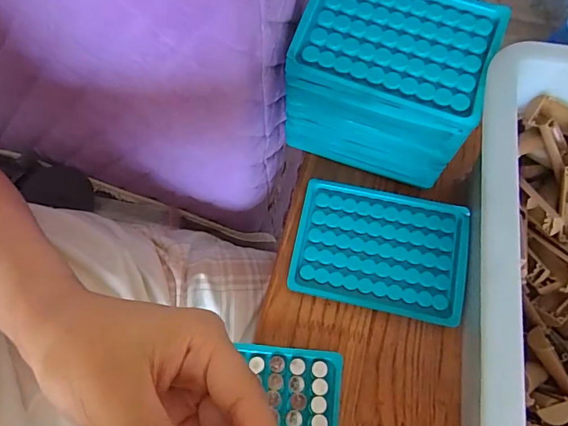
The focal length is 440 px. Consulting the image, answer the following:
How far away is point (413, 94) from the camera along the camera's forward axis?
28.8 cm

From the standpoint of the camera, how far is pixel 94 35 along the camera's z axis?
285 mm

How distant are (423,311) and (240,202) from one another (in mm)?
196

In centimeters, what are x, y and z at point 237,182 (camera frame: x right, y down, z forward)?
(-4.3, -2.8, 40.2)

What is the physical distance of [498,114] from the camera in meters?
0.264

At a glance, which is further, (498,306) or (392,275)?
(392,275)

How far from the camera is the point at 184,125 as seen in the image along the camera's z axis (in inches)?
13.32

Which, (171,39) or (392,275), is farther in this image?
(392,275)

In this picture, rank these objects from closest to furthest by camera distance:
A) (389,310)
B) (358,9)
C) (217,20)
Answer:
(217,20)
(358,9)
(389,310)

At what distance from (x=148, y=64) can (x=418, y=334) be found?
0.919 ft

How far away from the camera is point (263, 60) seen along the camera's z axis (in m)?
0.296

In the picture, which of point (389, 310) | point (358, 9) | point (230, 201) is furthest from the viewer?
point (230, 201)

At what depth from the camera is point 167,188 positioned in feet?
1.453

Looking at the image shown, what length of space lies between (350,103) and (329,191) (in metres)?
0.088

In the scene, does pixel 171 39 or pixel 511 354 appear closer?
pixel 511 354

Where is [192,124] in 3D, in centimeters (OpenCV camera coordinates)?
(-7.1, -6.8, 33.5)

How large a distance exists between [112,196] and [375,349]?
323mm

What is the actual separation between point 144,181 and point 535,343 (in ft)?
1.194

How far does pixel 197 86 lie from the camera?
30.1 centimetres

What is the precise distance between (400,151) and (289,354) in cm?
17.5

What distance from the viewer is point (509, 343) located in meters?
0.217

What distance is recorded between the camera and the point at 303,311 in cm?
35.1

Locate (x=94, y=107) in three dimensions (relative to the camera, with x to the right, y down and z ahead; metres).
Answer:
(-0.154, -0.086, 0.352)
